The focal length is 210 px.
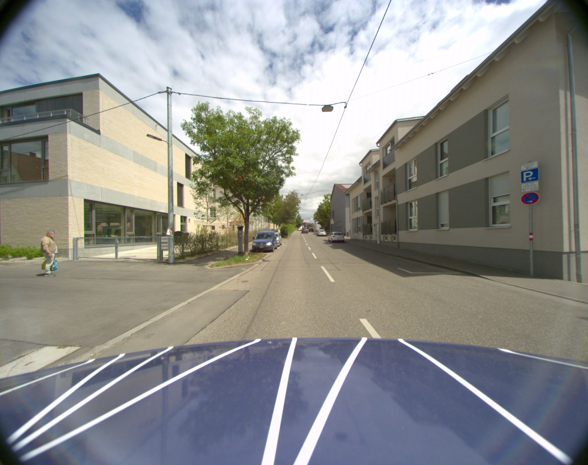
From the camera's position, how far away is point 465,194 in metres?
9.85

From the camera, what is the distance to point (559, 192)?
6305 millimetres

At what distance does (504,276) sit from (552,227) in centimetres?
202

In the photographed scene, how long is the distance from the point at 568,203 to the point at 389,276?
5.62 metres

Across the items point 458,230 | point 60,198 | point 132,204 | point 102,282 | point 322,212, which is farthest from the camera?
point 322,212

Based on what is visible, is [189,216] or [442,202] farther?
[189,216]

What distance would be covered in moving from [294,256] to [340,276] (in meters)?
6.54

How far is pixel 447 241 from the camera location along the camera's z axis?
11.1 meters

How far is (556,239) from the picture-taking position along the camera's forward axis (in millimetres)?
6404

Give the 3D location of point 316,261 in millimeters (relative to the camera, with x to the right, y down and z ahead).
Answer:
(1228, 1525, 11956)

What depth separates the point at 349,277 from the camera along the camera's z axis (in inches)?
303

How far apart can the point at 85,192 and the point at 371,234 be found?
2342 centimetres

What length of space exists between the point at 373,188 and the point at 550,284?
16.9m

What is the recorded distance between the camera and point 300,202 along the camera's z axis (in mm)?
43730

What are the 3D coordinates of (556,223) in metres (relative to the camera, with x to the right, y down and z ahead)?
(8.06, -0.36, 6.38)

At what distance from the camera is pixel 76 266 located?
10.5m

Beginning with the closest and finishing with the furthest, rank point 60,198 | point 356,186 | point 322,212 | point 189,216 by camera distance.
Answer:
1. point 60,198
2. point 189,216
3. point 356,186
4. point 322,212

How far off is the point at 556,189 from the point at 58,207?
22020 millimetres

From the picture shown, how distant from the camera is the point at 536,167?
6662mm

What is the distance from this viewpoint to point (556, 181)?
6.37 meters

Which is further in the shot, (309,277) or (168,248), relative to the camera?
(168,248)

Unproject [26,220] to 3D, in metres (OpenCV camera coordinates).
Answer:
(-15.61, -0.83, 12.00)

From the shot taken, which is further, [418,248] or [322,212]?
[322,212]
